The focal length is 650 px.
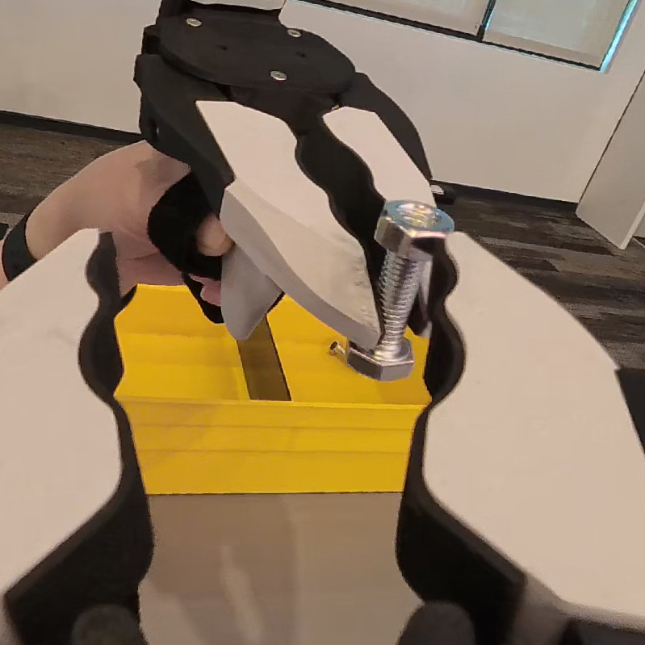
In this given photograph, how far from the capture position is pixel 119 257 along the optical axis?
0.862ft

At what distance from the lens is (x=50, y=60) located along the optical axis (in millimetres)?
2547

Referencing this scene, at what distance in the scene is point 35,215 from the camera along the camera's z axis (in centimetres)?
28.1

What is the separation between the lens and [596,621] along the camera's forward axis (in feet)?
0.215

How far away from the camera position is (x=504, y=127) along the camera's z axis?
130.07 inches

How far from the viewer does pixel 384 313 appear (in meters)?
0.161

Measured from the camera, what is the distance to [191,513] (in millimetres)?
462

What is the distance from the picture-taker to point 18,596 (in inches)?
2.52

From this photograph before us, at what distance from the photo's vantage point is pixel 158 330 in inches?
23.77
